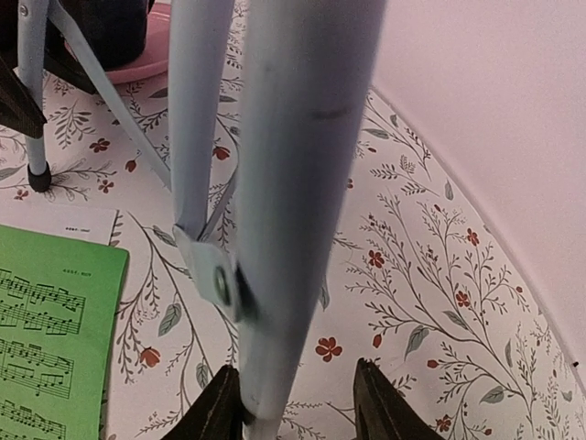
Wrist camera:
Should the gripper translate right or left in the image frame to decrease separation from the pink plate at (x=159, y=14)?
left
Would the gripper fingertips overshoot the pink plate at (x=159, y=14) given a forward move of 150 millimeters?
no
